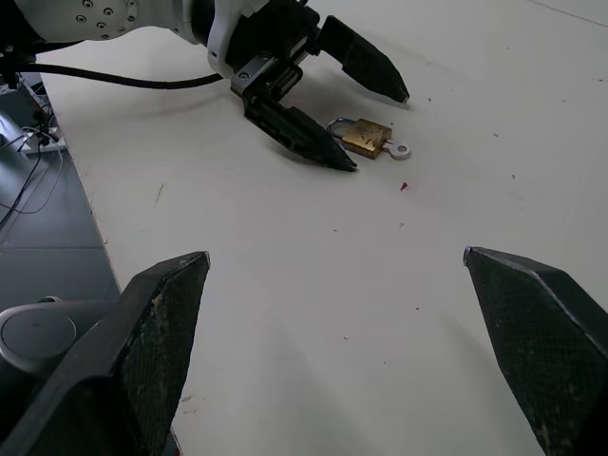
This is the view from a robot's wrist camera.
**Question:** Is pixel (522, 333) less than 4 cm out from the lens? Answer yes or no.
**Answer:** No

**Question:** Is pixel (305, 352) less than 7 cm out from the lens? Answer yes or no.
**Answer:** No

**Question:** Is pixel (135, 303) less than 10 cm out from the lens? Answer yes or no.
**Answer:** Yes

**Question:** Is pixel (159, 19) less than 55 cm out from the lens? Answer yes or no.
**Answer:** Yes

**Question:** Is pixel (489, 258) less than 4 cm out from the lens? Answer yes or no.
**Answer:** No

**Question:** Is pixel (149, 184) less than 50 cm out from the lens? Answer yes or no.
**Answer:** Yes

